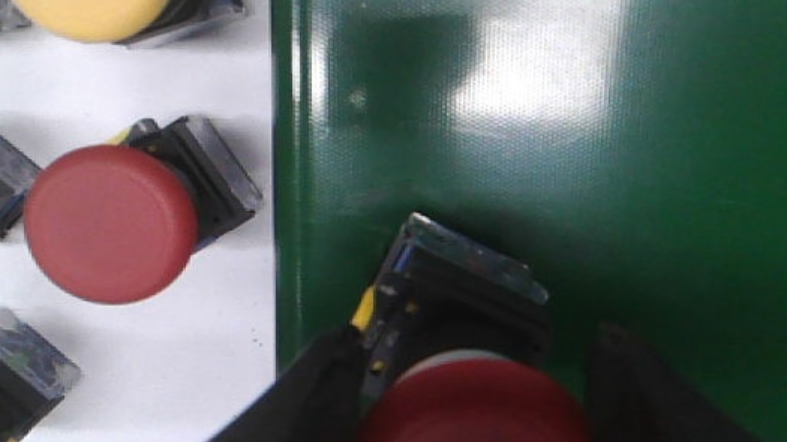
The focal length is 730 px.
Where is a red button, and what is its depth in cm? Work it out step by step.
Position in the image: (110, 216)
Opposite edges: (50, 164), (168, 282)
Apparent size = sqrt((168 - 50)**2 + (282 - 164)**2) = 167 px
True size ~ 3.7 cm
Distance from the camera = focal length * true size / apparent size = 730 * 3.7 / 167 = 16.2 cm
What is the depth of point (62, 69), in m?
0.234
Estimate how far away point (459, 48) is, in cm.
17.6
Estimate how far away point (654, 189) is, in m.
0.186
